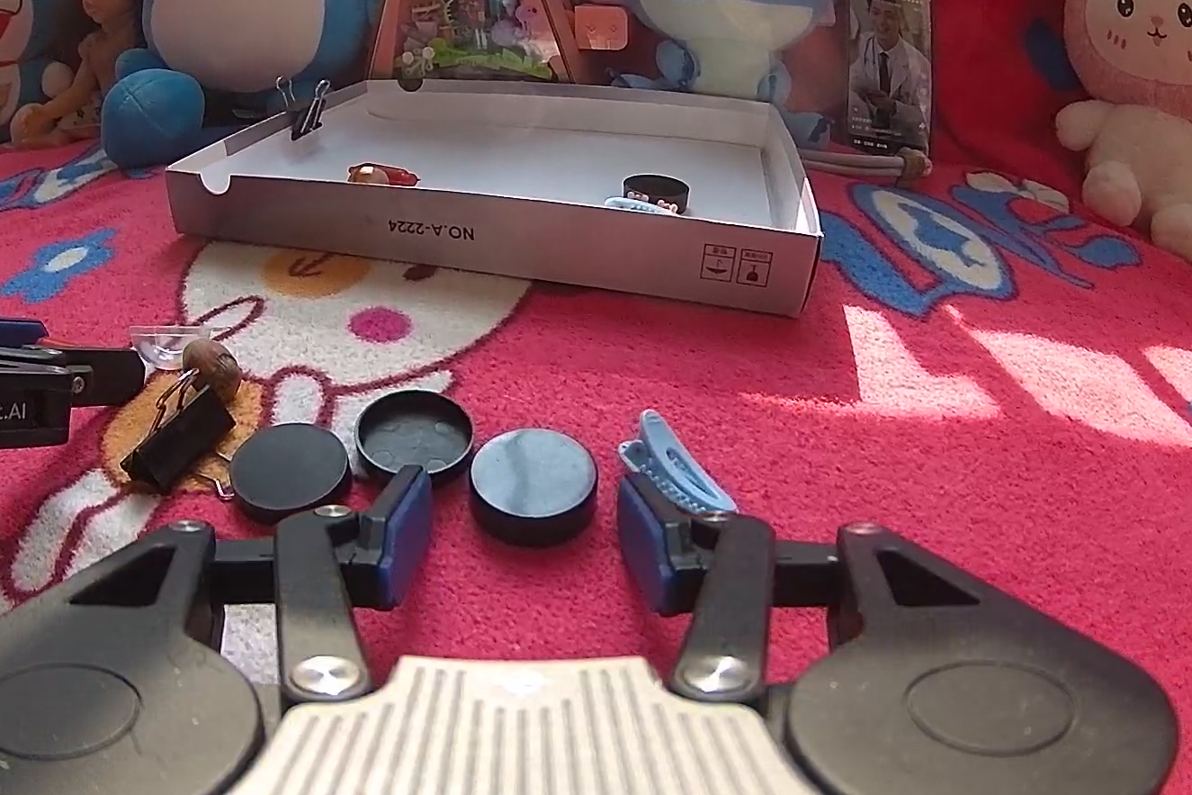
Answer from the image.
To make the binder clip as far from the camera as the black round cap at x=533, y=486, which way would the binder clip need to move, toward the camera or away from the camera?
A) away from the camera
B) toward the camera
Answer:
B
If you numbered the black round cap at x=533, y=486 and the binder clip from left to right, which would get number 1: the black round cap at x=533, y=486 or the binder clip?
A) the black round cap
B) the binder clip
Answer:
B
With a depth crop keeping only points closer than some threshold, which of the binder clip or the black round cap at x=533, y=486 could be kept while the other is removed?
A) the black round cap
B) the binder clip
Answer:
A
For someone facing the lens head-on, which arm, right or left, could reach the binder clip without crossing their body?
A) left
B) right
Answer:
B
